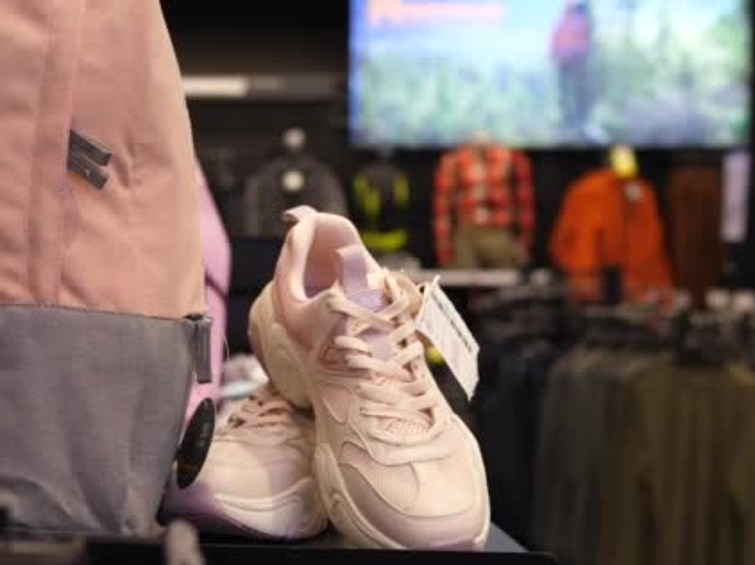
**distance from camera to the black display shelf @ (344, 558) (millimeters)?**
Close to 987 millimeters.

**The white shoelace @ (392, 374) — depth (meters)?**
Estimated at 1.044 meters.

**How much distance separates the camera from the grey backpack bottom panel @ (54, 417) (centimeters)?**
About 95.6 centimeters.

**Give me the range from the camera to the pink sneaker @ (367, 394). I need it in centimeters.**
It's roughly 103.1 centimeters from the lens.

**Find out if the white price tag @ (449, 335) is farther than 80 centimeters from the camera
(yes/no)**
Yes.

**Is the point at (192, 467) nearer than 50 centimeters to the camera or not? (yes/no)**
No.

